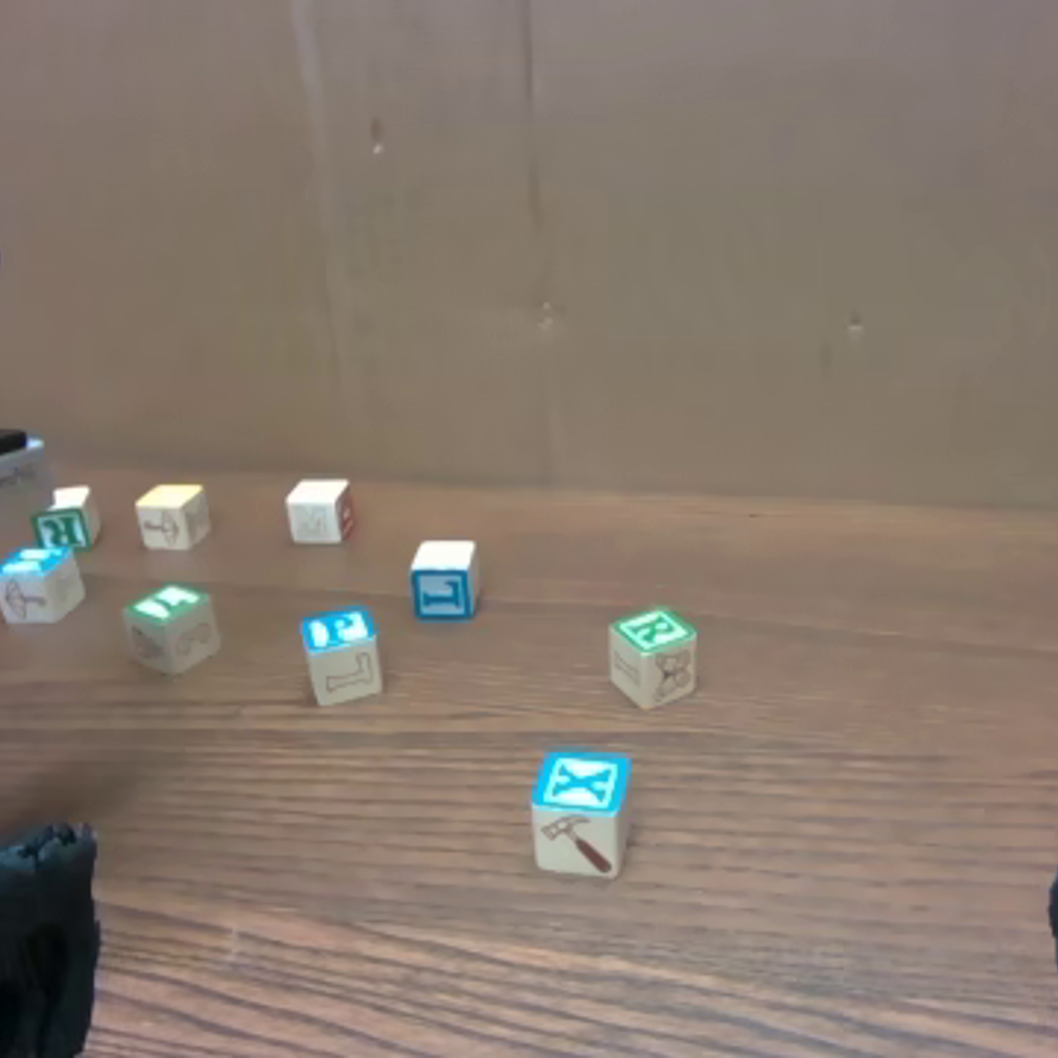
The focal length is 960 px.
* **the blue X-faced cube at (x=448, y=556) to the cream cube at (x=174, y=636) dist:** 14 centimeters
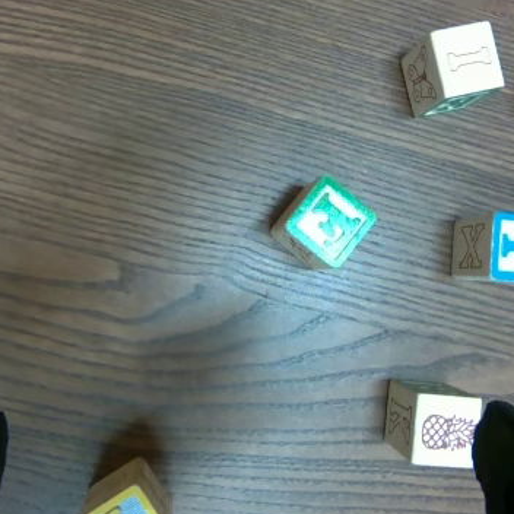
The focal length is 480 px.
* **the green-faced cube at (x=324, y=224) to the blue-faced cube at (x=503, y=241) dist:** 8 centimeters
